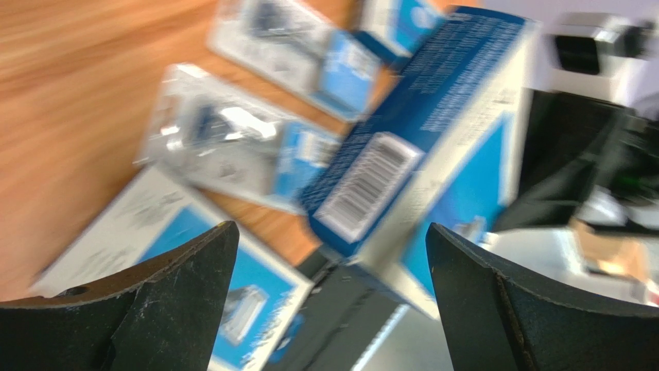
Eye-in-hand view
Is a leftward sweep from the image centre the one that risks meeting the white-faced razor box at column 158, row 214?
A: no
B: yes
B
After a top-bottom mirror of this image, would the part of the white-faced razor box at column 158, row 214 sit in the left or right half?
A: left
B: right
A
